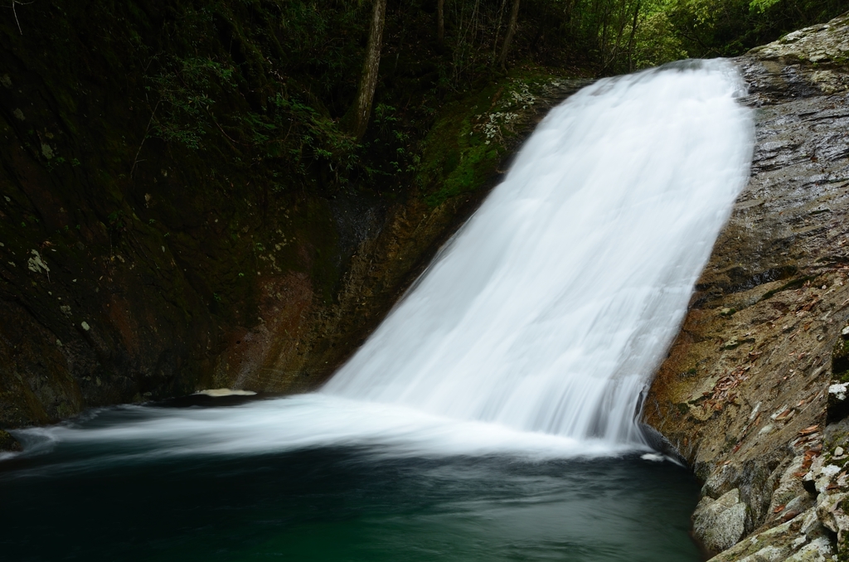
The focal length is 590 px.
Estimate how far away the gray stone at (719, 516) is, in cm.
327.3
